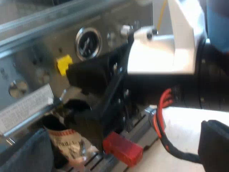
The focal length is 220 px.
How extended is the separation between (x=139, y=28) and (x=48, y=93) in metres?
0.189

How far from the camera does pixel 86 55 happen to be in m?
0.286

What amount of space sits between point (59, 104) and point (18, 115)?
5.1 cm

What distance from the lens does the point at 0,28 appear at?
0.680 feet

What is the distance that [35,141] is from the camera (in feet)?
0.344

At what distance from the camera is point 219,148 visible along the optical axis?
0.093 meters

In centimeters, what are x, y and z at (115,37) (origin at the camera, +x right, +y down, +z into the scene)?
(-0.2, -8.0, 31.9)

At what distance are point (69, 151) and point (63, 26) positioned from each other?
0.212 m

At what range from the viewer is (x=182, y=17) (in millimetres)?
142

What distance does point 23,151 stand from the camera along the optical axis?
3.78 inches

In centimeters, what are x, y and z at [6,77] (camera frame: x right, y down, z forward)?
(-10.8, -1.4, 21.2)

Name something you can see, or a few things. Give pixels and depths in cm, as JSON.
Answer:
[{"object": "small yellow button", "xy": [63, 64], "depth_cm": 25.8}, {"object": "brushed-steel espresso machine", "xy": [39, 46], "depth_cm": 23.0}, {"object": "mug", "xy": [68, 143], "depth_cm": 35.0}, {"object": "bright red block", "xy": [123, 148], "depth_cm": 24.6}, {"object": "slotted metal tray", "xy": [104, 161], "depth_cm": 39.7}, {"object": "round black-faced pressure gauge", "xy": [88, 43], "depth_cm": 28.2}]

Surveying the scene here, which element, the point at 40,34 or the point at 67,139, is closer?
the point at 40,34

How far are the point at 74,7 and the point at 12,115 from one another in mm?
145

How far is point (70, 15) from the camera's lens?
25.6cm

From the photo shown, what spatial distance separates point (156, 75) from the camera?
16.0cm

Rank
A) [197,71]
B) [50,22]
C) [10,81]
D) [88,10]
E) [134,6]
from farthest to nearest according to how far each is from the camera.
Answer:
1. [134,6]
2. [88,10]
3. [50,22]
4. [10,81]
5. [197,71]

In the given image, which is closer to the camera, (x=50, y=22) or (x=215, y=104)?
(x=215, y=104)
